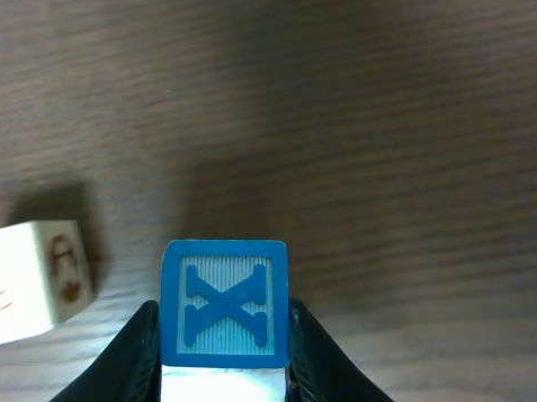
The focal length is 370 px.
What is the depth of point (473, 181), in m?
0.122
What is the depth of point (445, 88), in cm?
12.4
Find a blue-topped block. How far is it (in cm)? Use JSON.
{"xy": [224, 275], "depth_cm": 8.7}
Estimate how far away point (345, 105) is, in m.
0.126
